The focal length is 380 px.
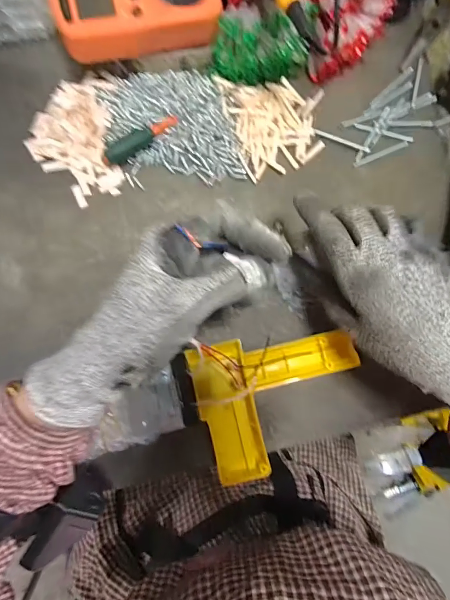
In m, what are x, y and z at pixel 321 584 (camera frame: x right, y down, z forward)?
(0.067, 0.198, 0.265)

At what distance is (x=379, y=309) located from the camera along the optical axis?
0.252m

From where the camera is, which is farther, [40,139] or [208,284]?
[40,139]

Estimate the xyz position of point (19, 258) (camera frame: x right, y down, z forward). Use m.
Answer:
(-0.179, -0.036, 0.330)

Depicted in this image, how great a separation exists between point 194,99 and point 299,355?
253mm

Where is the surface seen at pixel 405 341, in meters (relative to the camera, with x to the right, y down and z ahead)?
(0.116, 0.027, 0.244)

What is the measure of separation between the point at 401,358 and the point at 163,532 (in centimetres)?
34.7

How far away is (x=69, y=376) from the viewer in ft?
0.689

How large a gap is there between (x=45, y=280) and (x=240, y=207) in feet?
0.616

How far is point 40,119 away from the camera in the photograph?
33.5cm

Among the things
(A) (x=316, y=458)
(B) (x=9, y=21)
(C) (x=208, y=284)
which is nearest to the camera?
(C) (x=208, y=284)

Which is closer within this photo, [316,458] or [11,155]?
[11,155]

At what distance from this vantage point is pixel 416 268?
254 millimetres

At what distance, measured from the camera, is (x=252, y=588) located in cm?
25.7

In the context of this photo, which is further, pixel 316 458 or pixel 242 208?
pixel 316 458

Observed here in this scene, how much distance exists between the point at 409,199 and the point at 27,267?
0.372m

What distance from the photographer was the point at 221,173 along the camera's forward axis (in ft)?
1.177

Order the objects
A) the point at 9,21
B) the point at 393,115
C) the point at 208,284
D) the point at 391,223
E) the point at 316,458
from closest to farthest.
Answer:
the point at 208,284 < the point at 391,223 < the point at 9,21 < the point at 393,115 < the point at 316,458

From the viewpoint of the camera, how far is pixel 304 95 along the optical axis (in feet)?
1.234

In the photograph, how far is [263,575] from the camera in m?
0.268

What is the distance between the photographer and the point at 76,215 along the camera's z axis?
339mm

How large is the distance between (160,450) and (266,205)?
24.4 centimetres

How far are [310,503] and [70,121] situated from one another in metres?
0.484
